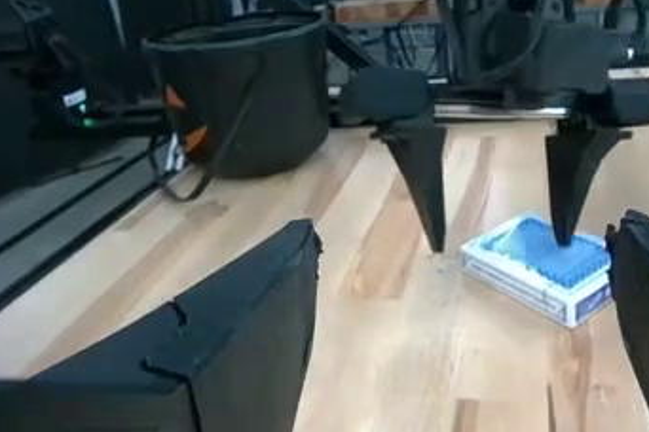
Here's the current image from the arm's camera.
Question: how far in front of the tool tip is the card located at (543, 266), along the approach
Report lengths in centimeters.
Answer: 22.4 centimeters

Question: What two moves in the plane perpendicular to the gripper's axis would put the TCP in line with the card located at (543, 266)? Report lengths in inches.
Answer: right by 2.6 inches and down by 5.5 inches

